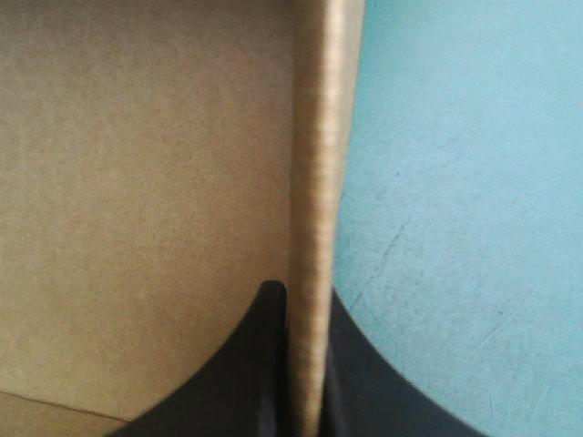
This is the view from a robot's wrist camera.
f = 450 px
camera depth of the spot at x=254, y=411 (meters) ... 0.06
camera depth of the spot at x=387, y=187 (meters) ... 0.28
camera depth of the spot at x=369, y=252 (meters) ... 0.28
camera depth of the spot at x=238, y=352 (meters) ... 0.08
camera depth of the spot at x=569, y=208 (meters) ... 0.27
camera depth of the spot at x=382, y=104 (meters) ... 0.28
